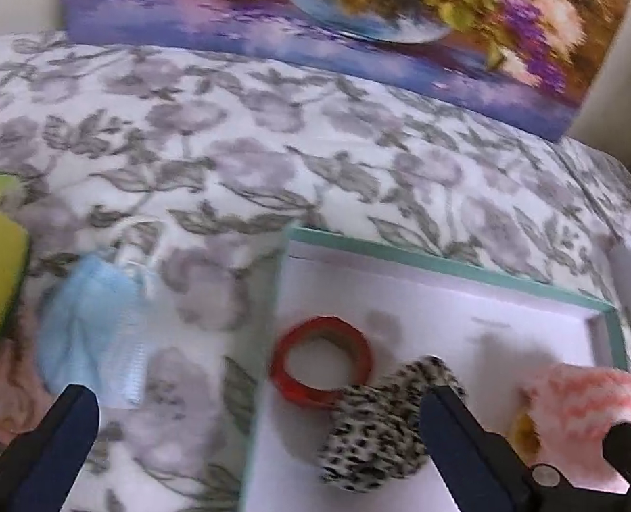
Q1. The spot at (156, 250) or the pink cloth at (1, 392), which one's closer?
A1. pink cloth at (1, 392)

Q2. What's the camera depth reading for the leopard scrunchie at (383, 436), in inches? Round it. Just the number.
A2. 7

Q3. What's the camera's distance to the spot at (229, 124), in inches? Round it. Just the number.
A3. 13

Q4. For this image, determine the depth of the teal-rimmed tray at (448, 271). (Unit: inches) Round it. Just the number.
A4. 11

Q5. Determine the distance from the blue face mask at (96, 325) to the spot at (229, 124). (Unit: inches) Round it. Just the number.
A5. 8

Q6. Range to the blue face mask at (96, 325), in inches? Round it. Just the number.
A6. 8

